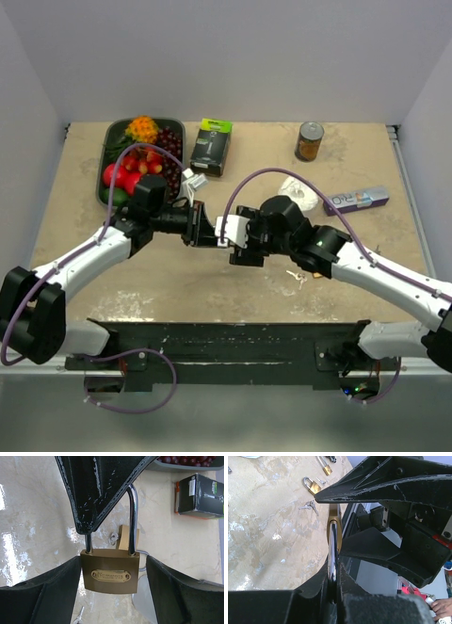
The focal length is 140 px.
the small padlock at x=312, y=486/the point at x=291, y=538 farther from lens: the small padlock at x=312, y=486
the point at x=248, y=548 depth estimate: 10 in
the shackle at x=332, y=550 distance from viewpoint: 4 in
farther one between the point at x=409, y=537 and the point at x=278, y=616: the point at x=409, y=537
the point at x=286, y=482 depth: 13 in
